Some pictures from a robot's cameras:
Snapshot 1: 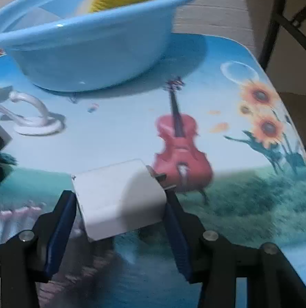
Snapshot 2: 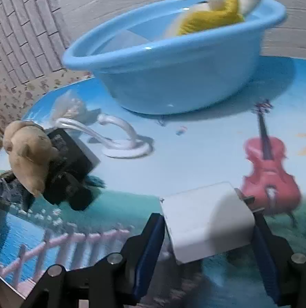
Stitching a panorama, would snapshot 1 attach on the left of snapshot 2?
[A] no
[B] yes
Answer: A
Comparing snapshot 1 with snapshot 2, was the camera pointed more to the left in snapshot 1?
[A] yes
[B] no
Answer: B
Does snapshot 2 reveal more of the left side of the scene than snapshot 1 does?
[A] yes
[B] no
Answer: A
